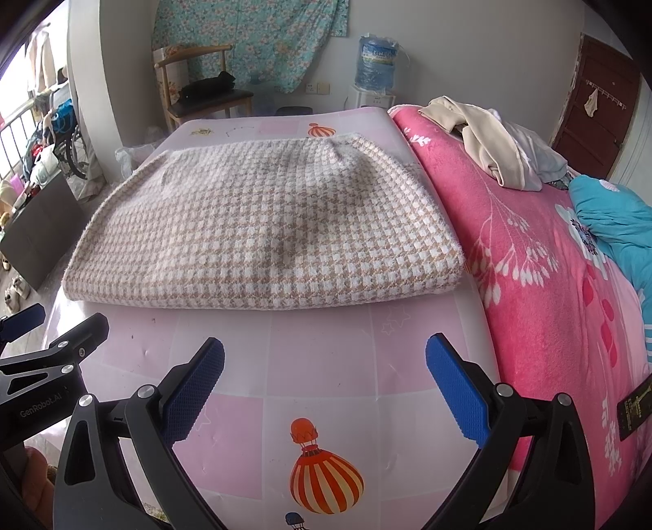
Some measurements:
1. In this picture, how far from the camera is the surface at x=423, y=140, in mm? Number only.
449
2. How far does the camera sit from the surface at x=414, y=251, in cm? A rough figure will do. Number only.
22
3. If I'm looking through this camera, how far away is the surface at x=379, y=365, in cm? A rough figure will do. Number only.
21
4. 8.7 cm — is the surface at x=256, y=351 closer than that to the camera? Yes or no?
no
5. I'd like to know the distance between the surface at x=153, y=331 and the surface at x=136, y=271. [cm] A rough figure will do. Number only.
7
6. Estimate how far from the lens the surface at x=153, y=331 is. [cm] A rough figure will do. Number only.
21
